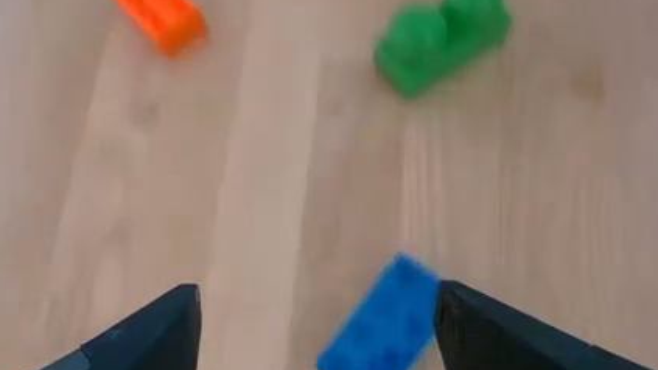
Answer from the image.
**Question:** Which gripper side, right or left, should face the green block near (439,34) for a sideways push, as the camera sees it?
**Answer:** right

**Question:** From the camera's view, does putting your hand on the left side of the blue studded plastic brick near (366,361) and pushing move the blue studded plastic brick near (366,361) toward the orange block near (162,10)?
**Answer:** no

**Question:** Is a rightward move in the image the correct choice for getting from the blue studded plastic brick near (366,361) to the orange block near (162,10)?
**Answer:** no

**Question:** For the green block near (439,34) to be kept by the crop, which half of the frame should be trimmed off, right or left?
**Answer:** left

